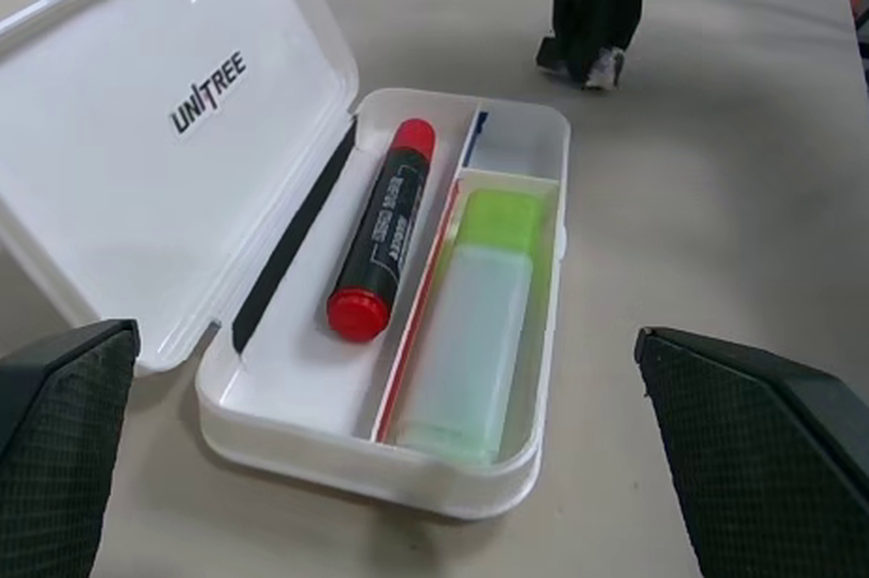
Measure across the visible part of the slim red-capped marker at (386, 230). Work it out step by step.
True size ≈ 1.6 cm
Edges: (361, 222), (409, 238)
Size in the image = √((409 - 361)² + (238 - 222)²) = 51 px
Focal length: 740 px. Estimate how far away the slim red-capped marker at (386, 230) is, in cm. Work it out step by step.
Depth = focal length × true size / size in the image = 740 × 1.6 / 51 = 23.2 cm
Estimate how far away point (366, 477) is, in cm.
17.4
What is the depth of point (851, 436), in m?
0.067
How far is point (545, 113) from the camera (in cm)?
30.5
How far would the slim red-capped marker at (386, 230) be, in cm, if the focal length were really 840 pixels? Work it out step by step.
Depth = focal length × true size / size in the image = 840 × 1.6 / 51 = 26.4 cm
